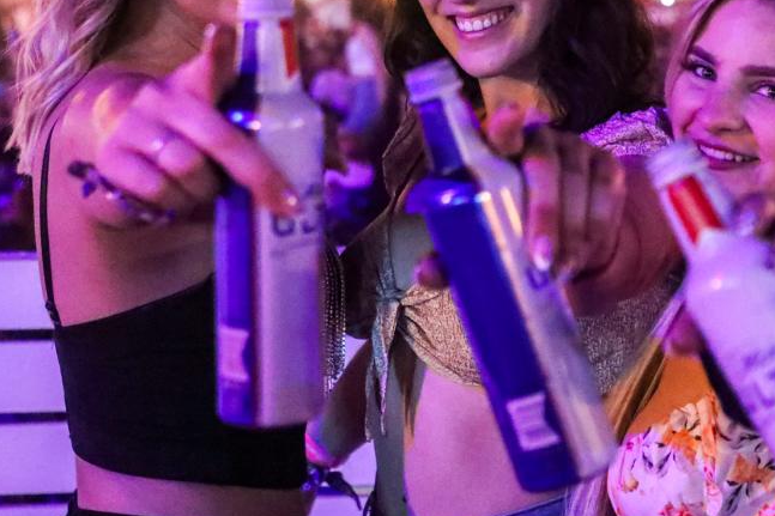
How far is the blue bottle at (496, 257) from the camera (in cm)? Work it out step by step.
Endpoints: (411, 70), (580, 483)
Physical span ≈ 35.5 cm
Span in the image = √((580 − 411)² + (483 − 70)²) = 446 px
Focal length ≈ 1030 px
Distance from the camera = focal length × physical span ÷ span in the image = 1030 × 35.5 ÷ 446 = 82.0 cm
